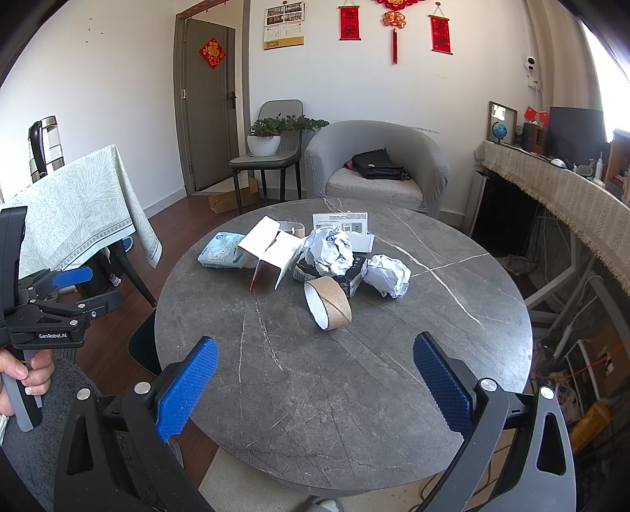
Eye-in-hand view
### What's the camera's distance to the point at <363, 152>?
Depth: 1.41 metres.

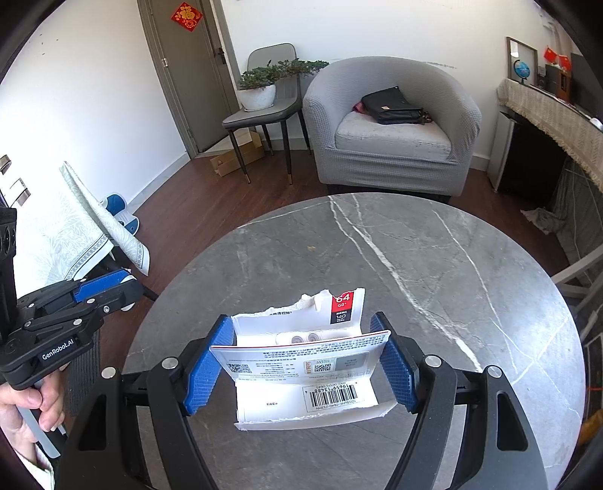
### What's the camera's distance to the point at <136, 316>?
Depth: 0.86 metres.

